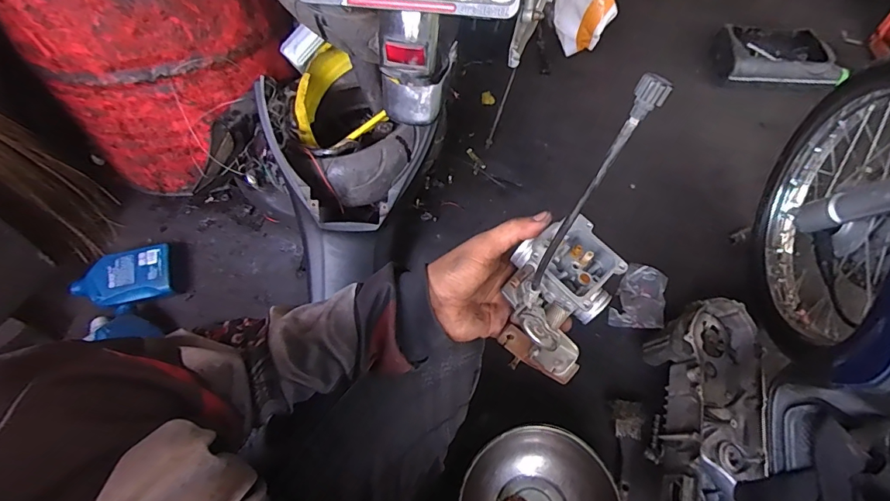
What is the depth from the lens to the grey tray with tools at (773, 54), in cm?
125.6
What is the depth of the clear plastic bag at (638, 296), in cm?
91.1
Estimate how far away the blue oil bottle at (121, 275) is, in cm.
97.6
